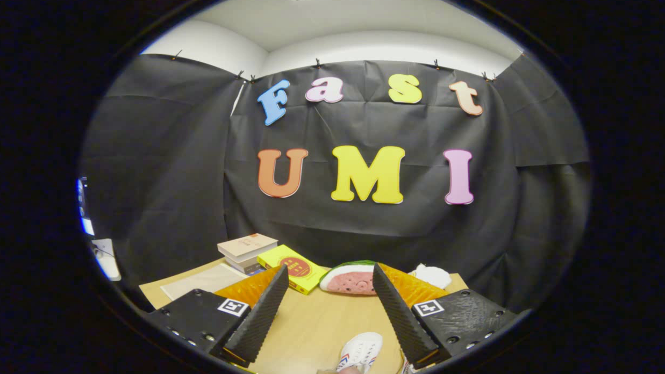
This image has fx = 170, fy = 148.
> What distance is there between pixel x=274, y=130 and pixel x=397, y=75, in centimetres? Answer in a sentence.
The direct distance between pixel x=274, y=130 and pixel x=397, y=75 works out to 92.1 centimetres.
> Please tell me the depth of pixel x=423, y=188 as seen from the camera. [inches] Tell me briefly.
From the lens, pixel x=423, y=188 is about 30.3 inches away.
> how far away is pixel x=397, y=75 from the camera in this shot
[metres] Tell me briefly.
The depth of pixel x=397, y=75 is 0.828 metres.
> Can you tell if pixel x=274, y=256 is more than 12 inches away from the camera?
yes
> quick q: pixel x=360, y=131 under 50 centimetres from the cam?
no
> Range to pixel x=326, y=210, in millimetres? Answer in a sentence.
Relative to the camera, pixel x=326, y=210 sits at a depth of 905 millimetres.
